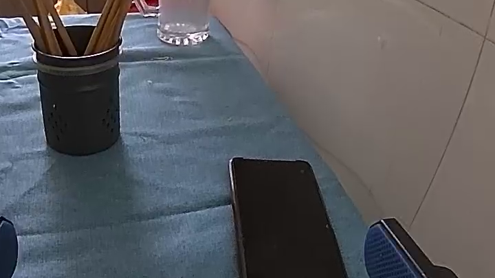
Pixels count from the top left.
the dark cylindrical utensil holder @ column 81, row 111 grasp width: 0.071 m.
